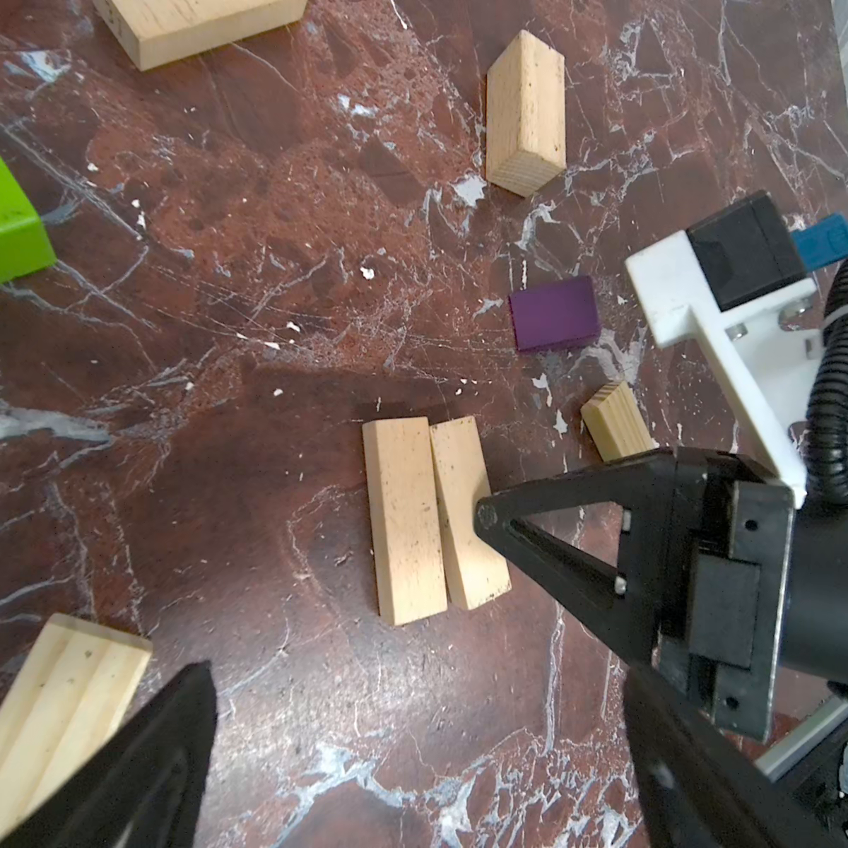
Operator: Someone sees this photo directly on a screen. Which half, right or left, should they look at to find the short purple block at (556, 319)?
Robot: right
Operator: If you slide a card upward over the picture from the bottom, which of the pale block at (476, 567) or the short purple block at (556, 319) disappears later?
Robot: the short purple block
